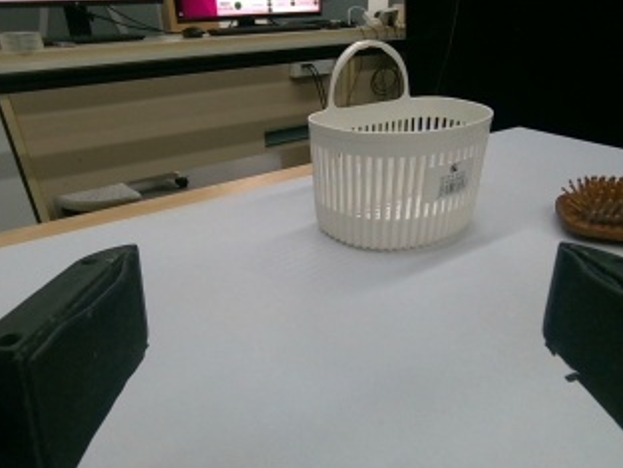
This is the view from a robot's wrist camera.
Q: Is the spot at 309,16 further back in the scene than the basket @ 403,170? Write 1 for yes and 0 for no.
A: 1
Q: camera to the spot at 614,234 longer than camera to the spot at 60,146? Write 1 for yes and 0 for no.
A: 0
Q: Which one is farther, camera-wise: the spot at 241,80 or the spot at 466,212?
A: the spot at 241,80
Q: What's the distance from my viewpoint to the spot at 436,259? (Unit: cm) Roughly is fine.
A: roughly 35 cm
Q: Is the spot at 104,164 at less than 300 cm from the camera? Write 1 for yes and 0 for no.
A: 1
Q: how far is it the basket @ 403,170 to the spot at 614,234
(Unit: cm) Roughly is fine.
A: roughly 19 cm
